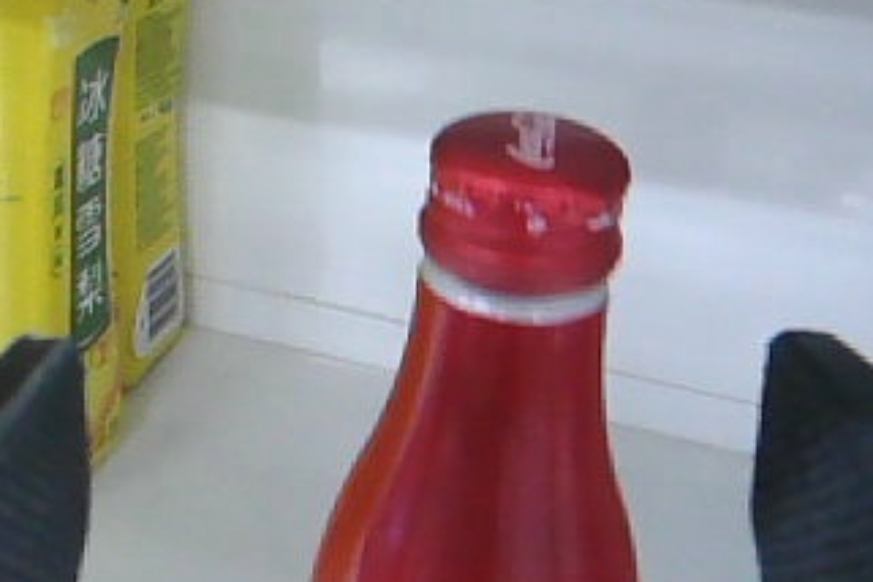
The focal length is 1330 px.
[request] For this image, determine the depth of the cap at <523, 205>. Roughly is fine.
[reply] roughly 17 cm
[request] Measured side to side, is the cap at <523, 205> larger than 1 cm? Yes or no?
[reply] yes
